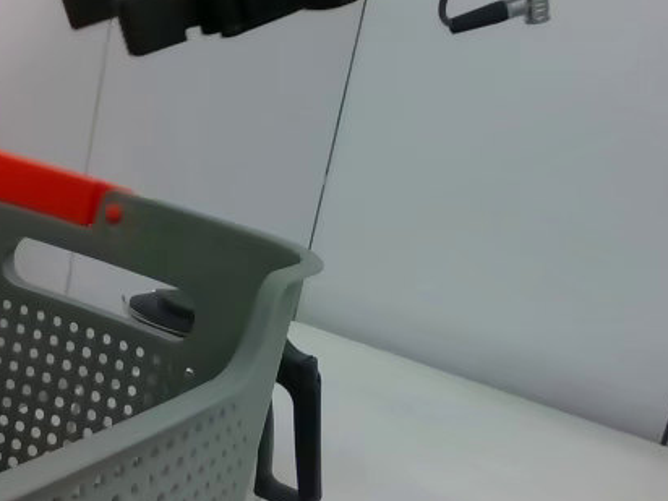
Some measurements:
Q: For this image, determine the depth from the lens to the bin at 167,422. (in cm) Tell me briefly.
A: The bin at 167,422 sits 30.4 centimetres from the camera.
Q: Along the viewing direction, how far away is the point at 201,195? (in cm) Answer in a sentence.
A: The point at 201,195 lies at roughly 87.4 centimetres from the camera.
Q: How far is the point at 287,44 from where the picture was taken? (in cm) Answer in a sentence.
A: The point at 287,44 lies at roughly 90.6 centimetres from the camera.
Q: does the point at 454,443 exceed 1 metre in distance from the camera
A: no
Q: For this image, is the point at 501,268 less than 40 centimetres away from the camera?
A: no
